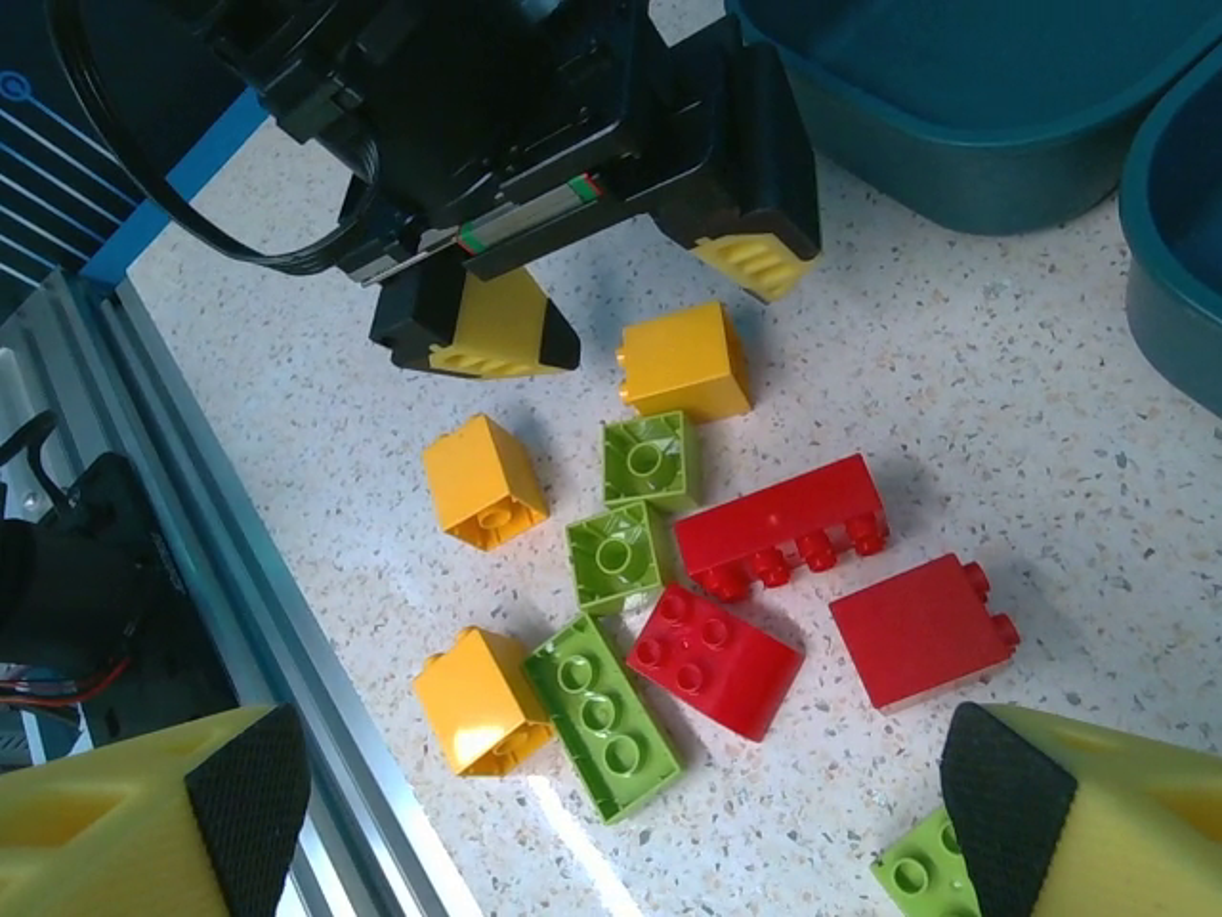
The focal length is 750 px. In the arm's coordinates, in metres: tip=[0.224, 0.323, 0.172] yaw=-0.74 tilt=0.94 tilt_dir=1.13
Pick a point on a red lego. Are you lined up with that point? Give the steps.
Red lego: at (718, 663)
Where the gripper would land, going straight down: (822, 775)
Offset right in the picture ~ -0.026 m
Offset up in the picture ~ 0.033 m
Picture right, in the arm's axes = (cos(yaw), sin(yaw)) = (cos(-0.74), sin(-0.74)) = (0.738, -0.674)
Picture up, in the arm's axes = (-sin(yaw), cos(yaw)) = (0.674, 0.738)
Move = offset right * picture right + offset up * picture up = -0.026 * (0.738, -0.674) + 0.033 * (0.674, 0.738) = (0.003, 0.042) m
New position = tip + move = (0.224, 0.323) + (0.003, 0.042) = (0.227, 0.365) m
Length of the move = sqrt(0.003**2 + 0.042**2) = 0.042 m
Lined up (within 0.02 m)? 0.042 >= 0.02, so no
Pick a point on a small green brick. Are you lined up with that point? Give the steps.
Small green brick: at (621, 755)
Where the gripper would land, going straight down: (822, 775)
Offset right in the picture ~ -0.064 m
Offset up in the picture ~ 0.008 m
Picture right, in the arm's axes = (cos(yaw), sin(yaw)) = (cos(-0.74), sin(-0.74)) = (0.738, -0.674)
Picture up, in the arm's axes = (-sin(yaw), cos(yaw)) = (0.674, 0.738)
Move = offset right * picture right + offset up * picture up = -0.064 * (0.738, -0.674) + 0.008 * (0.674, 0.738) = (-0.042, 0.049) m
New position = tip + move = (0.224, 0.323) + (-0.042, 0.049) = (0.182, 0.372) m
Length of the move = sqrt((-0.042)**2 + 0.049**2) = 0.065 m
Lined up (within 0.02 m)? 0.065 >= 0.02, so no
